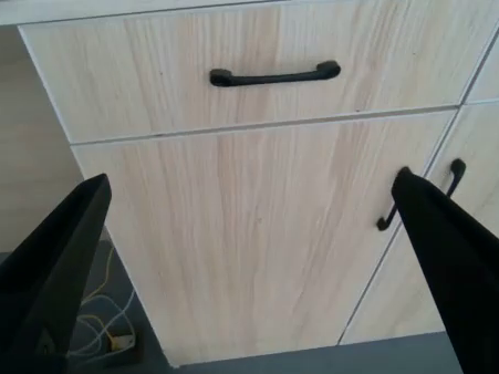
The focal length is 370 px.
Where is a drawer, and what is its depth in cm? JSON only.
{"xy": [124, 66], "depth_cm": 34.0}
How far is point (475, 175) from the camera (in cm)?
58.1
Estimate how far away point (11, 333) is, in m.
0.063
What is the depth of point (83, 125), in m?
0.387
